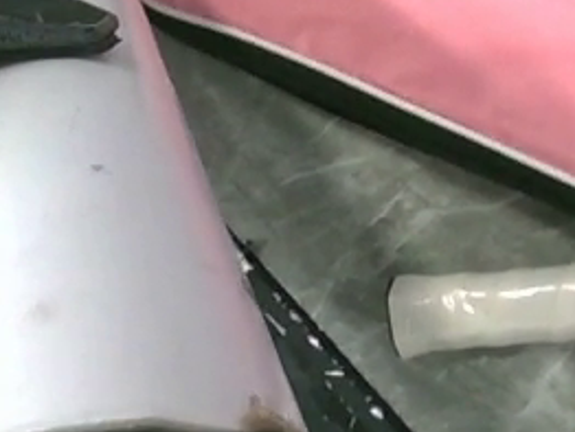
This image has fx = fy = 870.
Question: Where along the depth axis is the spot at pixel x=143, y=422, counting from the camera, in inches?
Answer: 3.8

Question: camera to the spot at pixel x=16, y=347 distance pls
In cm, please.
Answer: 10.2

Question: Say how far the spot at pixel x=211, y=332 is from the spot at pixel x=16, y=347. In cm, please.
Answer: 2.6

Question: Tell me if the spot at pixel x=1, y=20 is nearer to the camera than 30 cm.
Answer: Yep.

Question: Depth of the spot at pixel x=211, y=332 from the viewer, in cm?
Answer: 11.3

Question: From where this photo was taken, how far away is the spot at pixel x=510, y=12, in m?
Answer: 0.308

